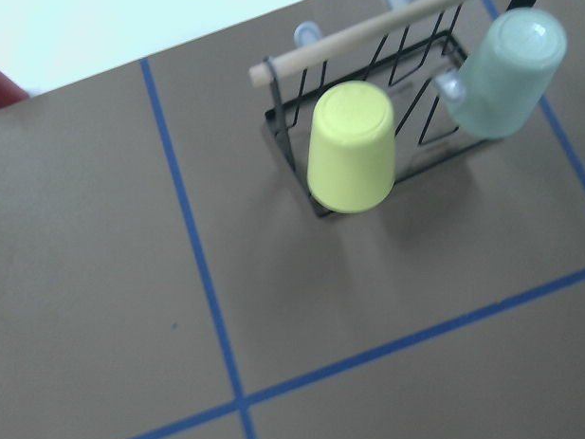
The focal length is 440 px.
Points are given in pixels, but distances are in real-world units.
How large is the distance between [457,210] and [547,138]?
5.06 inches

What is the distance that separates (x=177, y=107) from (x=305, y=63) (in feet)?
0.78

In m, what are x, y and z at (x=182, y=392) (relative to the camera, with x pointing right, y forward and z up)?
(-0.109, 0.435, -0.171)

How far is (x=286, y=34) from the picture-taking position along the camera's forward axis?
52.0cm

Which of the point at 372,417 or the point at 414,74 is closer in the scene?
the point at 372,417

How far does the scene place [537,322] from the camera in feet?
1.41

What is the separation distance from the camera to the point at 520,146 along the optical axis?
0.47m

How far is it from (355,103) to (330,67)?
212mm

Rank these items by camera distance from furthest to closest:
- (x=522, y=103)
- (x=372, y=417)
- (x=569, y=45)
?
(x=569, y=45)
(x=372, y=417)
(x=522, y=103)

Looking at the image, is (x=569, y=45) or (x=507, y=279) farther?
(x=569, y=45)

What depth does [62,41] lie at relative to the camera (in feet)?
2.10

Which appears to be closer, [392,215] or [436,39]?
[392,215]

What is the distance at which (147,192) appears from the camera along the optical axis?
0.48 m

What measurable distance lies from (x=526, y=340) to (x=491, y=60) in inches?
10.53

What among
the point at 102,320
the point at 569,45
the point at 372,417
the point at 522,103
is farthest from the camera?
the point at 569,45

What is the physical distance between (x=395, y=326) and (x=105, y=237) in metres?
0.32

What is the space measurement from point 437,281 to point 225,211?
23.2cm

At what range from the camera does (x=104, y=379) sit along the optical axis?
1.449 ft

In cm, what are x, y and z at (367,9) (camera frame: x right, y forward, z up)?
(8.8, 52.0, 24.8)

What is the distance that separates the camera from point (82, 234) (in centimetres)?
47.8

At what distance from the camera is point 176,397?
43.4 centimetres

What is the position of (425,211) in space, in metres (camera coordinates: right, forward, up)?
(0.139, 0.462, 0.008)

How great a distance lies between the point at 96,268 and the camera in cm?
46.8
